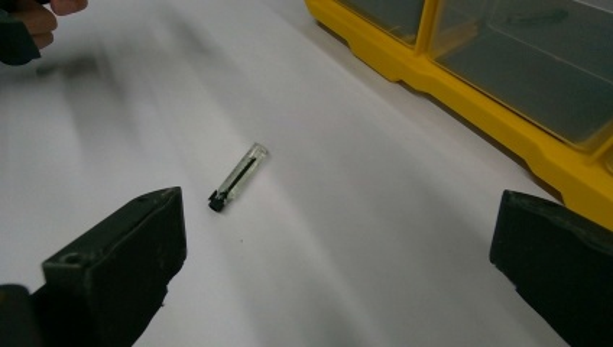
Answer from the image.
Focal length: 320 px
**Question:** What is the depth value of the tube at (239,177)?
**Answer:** 0.199 meters.

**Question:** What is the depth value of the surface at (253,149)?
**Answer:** 0.209 meters.

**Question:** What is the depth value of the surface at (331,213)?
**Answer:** 0.185 meters.

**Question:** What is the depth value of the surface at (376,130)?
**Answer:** 0.219 meters.

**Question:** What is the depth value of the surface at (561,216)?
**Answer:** 0.074 meters.

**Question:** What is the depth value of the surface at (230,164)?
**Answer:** 0.214 meters.

